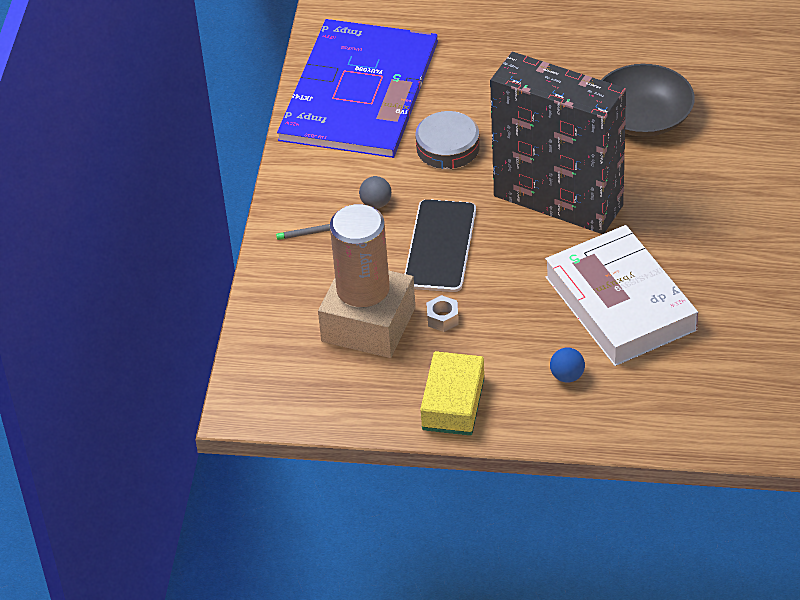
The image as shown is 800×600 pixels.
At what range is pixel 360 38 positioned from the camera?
3.348m

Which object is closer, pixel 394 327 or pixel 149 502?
pixel 394 327

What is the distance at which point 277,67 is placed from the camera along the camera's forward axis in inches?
181.98

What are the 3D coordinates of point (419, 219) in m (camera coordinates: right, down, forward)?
(0.025, -0.105, 3.110)

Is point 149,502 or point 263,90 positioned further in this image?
point 263,90

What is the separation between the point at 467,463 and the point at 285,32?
1.992m

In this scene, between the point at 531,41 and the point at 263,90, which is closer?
the point at 531,41

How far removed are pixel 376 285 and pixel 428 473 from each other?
3.465 ft

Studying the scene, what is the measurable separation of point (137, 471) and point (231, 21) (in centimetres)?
143.2

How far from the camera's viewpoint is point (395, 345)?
2966 mm

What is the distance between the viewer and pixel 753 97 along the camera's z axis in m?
3.247

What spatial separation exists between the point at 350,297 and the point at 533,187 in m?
0.319

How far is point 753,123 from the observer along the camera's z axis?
321.2 centimetres

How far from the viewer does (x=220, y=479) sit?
3.938 metres

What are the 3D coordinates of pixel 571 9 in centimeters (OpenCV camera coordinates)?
(24.4, -41.3, 339.0)

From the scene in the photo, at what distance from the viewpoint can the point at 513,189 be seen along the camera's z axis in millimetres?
3113

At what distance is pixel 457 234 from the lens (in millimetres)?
3088
